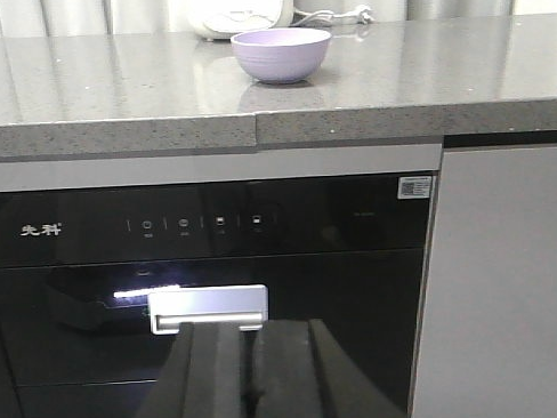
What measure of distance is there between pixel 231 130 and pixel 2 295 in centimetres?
39.3

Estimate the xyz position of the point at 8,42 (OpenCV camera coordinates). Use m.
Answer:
(-0.557, -0.343, 1.156)

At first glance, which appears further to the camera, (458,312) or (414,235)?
(458,312)

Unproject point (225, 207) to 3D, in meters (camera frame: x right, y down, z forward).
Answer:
(-0.068, -0.002, 0.725)

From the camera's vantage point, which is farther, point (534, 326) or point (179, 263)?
point (534, 326)

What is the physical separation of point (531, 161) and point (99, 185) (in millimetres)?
534

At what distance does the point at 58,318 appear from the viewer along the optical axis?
0.781 meters

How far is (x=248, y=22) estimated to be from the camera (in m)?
1.045

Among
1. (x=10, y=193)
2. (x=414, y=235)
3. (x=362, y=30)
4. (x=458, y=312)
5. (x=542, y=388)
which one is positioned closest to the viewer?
(x=10, y=193)

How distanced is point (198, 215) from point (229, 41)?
0.487 meters

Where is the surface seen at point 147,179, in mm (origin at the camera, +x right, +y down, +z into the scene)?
(-162, -36, 700)

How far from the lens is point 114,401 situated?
850 mm

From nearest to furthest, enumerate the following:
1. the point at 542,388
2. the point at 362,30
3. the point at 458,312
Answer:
the point at 458,312
the point at 542,388
the point at 362,30

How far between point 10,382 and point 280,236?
45.8 centimetres

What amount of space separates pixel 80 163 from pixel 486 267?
1.799 ft

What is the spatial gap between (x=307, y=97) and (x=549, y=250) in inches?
15.09

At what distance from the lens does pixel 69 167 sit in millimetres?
685

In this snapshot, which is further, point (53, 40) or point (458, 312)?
point (53, 40)

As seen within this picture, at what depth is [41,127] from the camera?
2.128 feet

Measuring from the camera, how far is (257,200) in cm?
72.3

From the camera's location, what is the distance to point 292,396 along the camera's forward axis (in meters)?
0.091

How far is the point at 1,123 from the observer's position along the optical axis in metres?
0.648

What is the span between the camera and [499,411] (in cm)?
90.0
